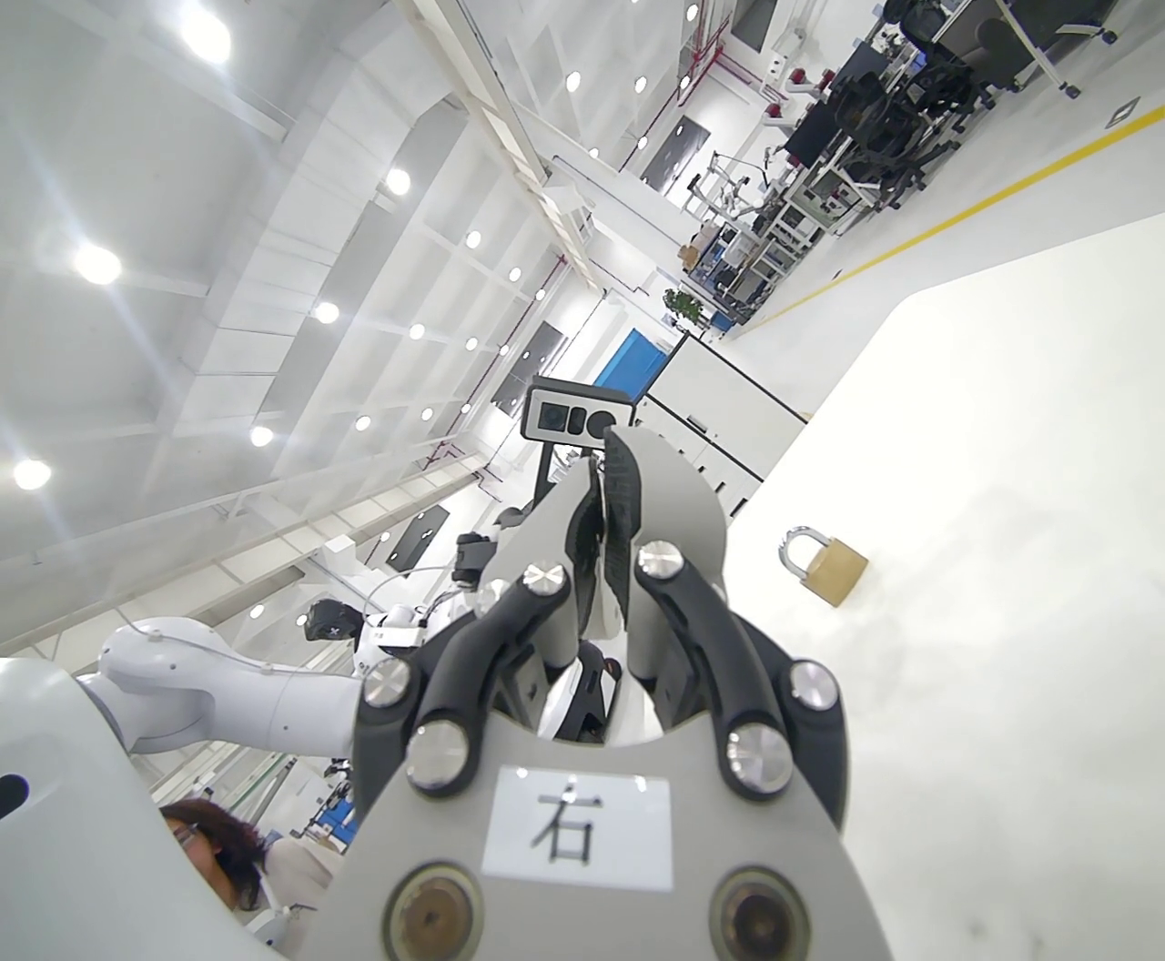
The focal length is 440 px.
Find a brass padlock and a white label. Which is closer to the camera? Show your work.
Brass padlock: pixel (835, 569), depth ≈ 32.2 cm
White label: pixel (556, 825), depth ≈ 5.4 cm
Comparison: 5.4 < 32.2
Closer to the camera: white label
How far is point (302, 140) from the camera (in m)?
2.876
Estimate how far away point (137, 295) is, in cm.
272.1
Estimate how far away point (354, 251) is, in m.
3.848
